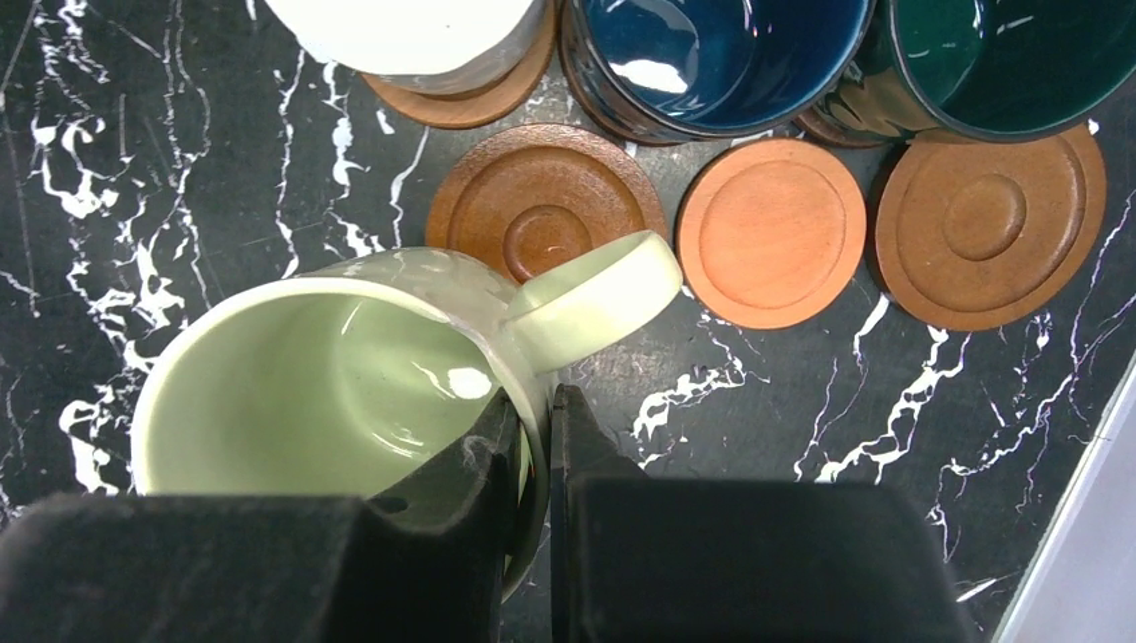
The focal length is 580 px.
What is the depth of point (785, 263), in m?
0.28
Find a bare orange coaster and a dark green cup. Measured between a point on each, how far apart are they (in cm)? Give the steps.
Bare orange coaster: at (774, 220), depth ≈ 27.0 cm
Dark green cup: at (975, 70), depth ≈ 24.8 cm
Offset across the image ≈ 10.1 cm
Depth offset = 27.0 - 24.8 = 2.2 cm
Straight-line distance = √(offset across the image² + depth offset²) = √(10.1² + 2.2²) = 10.3 cm
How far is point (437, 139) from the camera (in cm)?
25.9
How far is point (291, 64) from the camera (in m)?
0.25
